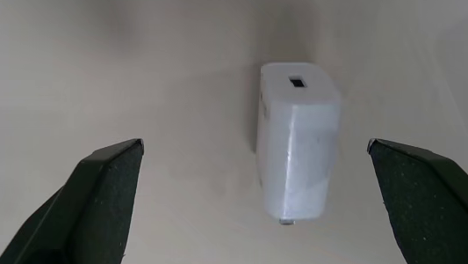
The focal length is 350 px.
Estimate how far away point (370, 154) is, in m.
0.104
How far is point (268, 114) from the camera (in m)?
0.115
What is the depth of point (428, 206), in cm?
7.6
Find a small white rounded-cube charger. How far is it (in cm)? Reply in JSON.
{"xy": [298, 141], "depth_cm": 11.1}
